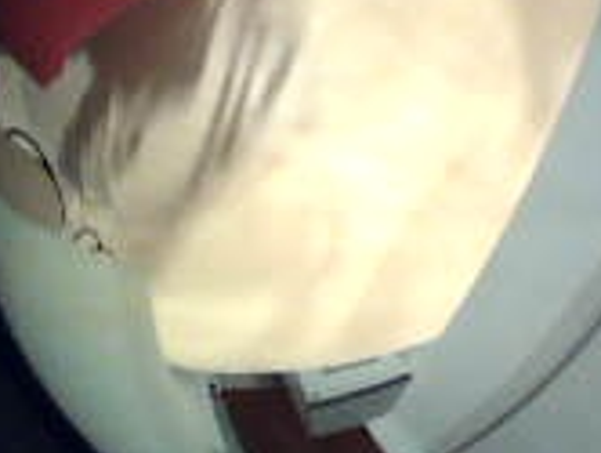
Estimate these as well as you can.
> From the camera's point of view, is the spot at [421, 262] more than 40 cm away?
no
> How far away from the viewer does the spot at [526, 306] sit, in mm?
about 634 mm
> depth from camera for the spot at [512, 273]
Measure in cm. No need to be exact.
about 67 cm
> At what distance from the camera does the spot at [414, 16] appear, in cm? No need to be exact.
about 11 cm
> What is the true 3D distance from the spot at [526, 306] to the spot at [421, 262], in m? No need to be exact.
about 0.66 m
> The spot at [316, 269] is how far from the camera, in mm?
about 222 mm
